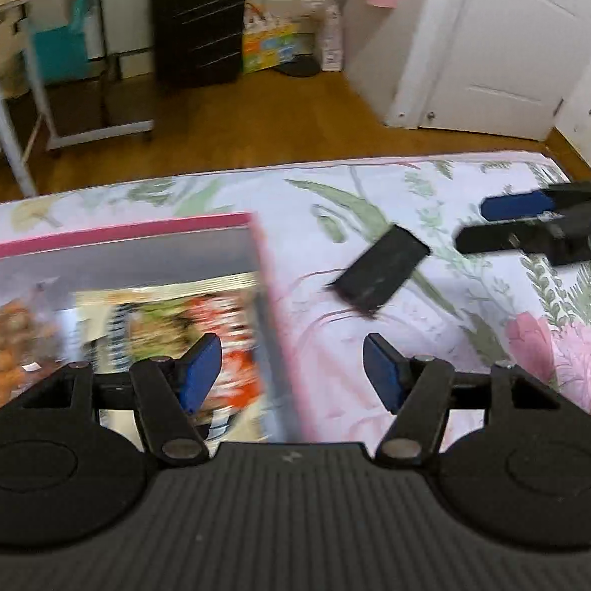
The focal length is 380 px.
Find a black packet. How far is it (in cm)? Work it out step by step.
Location: (379, 264)
Endpoints: (363, 252), (399, 288)
Apparent span = √((399 − 363)² + (288 − 252)²) = 51 px
True span ≈ 5.4 cm
Distance = focal length × true span ÷ apparent span = 380 × 5.4 ÷ 51 = 40.2 cm
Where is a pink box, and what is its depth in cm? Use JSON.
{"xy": [103, 240], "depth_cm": 26.9}
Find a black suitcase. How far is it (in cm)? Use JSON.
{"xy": [199, 19], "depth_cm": 115.0}
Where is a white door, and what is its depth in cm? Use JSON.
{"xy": [505, 39], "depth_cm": 107.4}
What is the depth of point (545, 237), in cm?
15.4
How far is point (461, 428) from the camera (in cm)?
29.1
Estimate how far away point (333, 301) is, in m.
0.368
